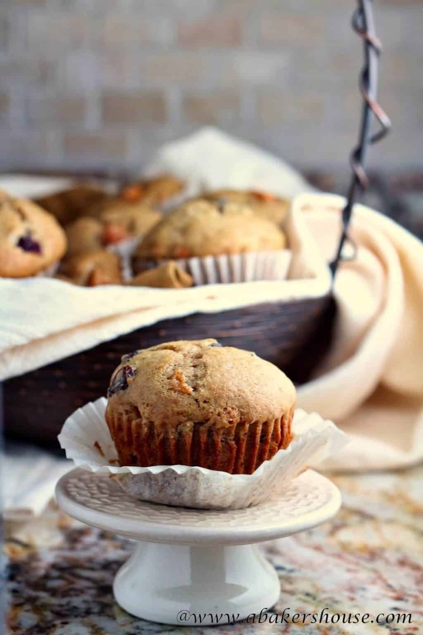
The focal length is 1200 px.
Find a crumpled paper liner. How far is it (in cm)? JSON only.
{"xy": [197, 481], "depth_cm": 42.5}
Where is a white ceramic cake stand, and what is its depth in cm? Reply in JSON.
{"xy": [196, 545], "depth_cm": 41.3}
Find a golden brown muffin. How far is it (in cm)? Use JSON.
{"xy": [198, 407], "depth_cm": 43.3}
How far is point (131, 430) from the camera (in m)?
0.441
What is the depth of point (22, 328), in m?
0.525
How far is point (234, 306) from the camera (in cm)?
57.7
